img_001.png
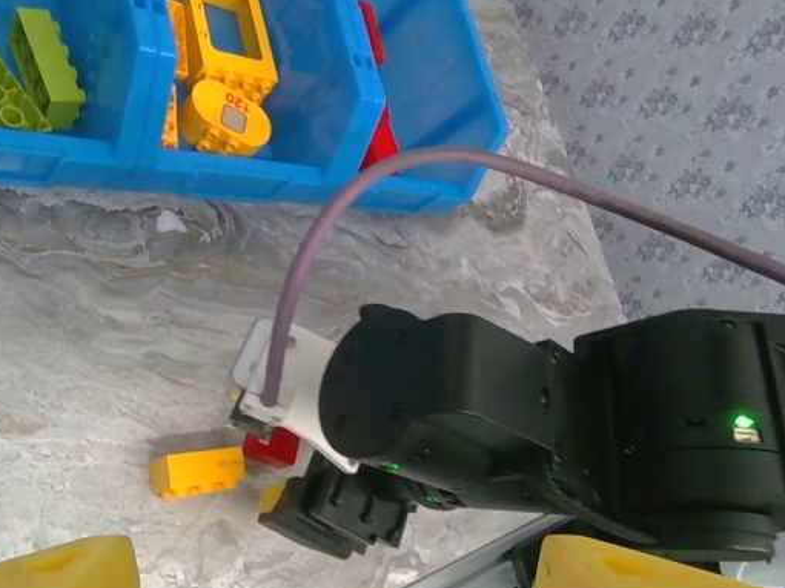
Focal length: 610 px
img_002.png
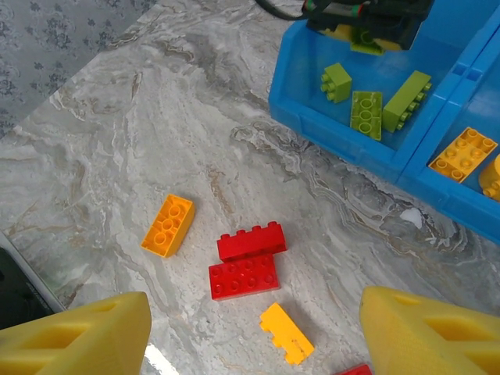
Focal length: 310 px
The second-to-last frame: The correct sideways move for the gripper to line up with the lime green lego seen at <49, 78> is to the left.
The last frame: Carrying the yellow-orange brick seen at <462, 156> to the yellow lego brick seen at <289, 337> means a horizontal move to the left in the frame.
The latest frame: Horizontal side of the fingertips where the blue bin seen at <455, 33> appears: right
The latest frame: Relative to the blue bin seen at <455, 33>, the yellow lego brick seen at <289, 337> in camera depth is closer.
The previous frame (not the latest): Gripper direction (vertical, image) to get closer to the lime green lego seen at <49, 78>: up.
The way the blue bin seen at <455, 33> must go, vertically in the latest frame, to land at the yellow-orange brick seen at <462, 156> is down.
